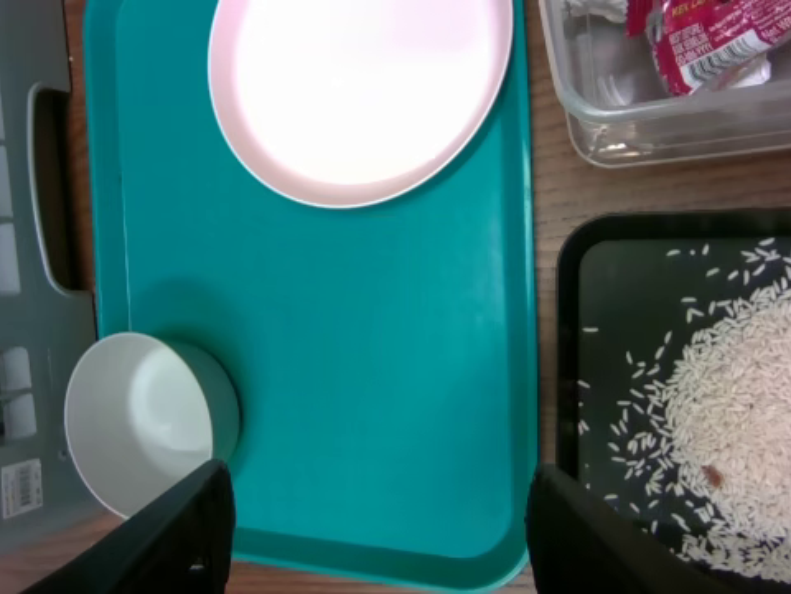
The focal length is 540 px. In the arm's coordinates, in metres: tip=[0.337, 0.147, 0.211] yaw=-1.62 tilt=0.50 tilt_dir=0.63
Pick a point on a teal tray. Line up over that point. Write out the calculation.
Teal tray: at (358, 311)
Spot straight below the gripper: (505, 341)
Offset right in the picture ≈ -0.089 m
Offset up in the picture ≈ 0.014 m
Picture right, in the arm's axes = (cos(yaw), sin(yaw)) = (cos(-1.62), sin(-1.62)) = (-0.049, -0.999)
Picture up, in the arm's axes = (-sin(yaw), cos(yaw)) = (0.999, -0.049)
Move = offset right × picture right + offset up × picture up = -0.089 × (-0.049, -0.999) + 0.014 × (0.999, -0.049) = (0.018, 0.088) m
Goal = tip + move = (0.337, 0.147) + (0.018, 0.088) = (0.355, 0.235) m
Distance to move = √(0.018² + 0.088²) = 0.090 m
Lined up to begin with (within 0.02 m)? 0.090 ≥ 0.02, so no
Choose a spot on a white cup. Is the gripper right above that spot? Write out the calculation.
White cup: at (149, 406)
Spot straight below the gripper: (505, 341)
Offset right in the picture ≈ -0.248 m
Offset up in the picture ≈ -0.060 m
Picture right, in the arm's axes = (cos(yaw), sin(yaw)) = (cos(-1.62), sin(-1.62)) = (-0.049, -0.999)
Picture up, in the arm's axes = (-sin(yaw), cos(yaw)) = (0.999, -0.049)
Move = offset right × picture right + offset up × picture up = -0.248 × (-0.049, -0.999) + (-0.060) × (0.999, -0.049) = (-0.048, 0.251) m
Goal = tip + move = (0.337, 0.147) + (-0.048, 0.251) = (0.289, 0.398) m
Distance to move = √((-0.048)² + 0.251²) = 0.256 m
Lined up (within 0.02 m)? 0.256 ≥ 0.02, so no
